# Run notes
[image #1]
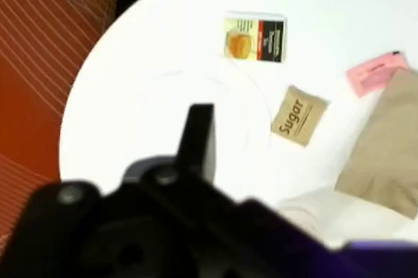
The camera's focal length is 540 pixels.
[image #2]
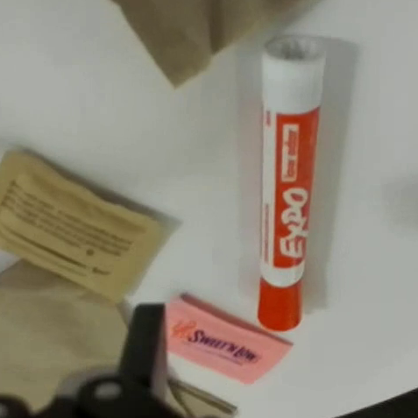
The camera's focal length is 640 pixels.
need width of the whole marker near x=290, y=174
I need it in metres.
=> The width across the whole marker near x=290, y=174 works out to 0.018 m.
